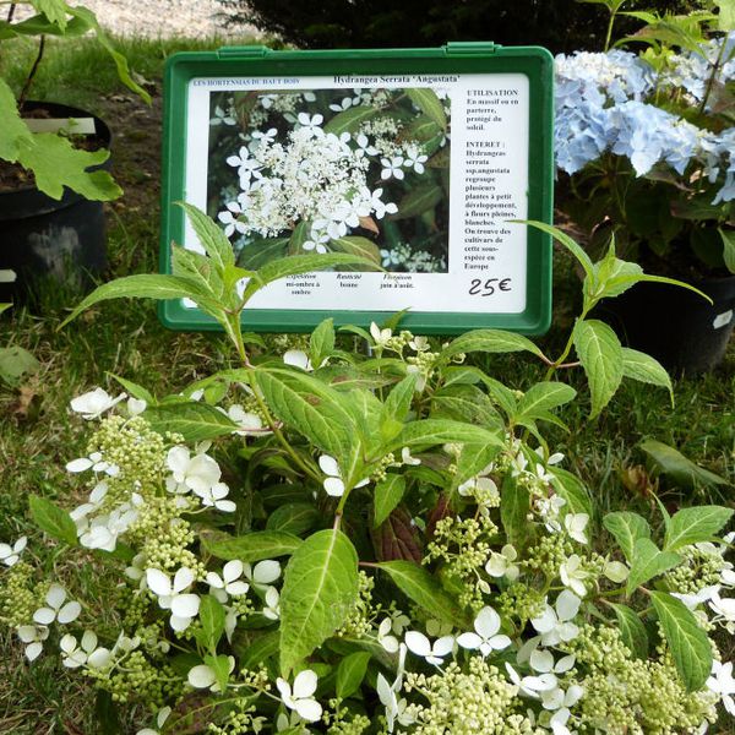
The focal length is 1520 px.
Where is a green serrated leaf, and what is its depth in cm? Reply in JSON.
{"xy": [143, 292], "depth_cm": 97.3}
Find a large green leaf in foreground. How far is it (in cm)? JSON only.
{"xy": [316, 594], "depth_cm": 91.0}
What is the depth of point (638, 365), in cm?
107.2
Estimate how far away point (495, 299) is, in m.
1.276
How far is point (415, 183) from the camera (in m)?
1.304
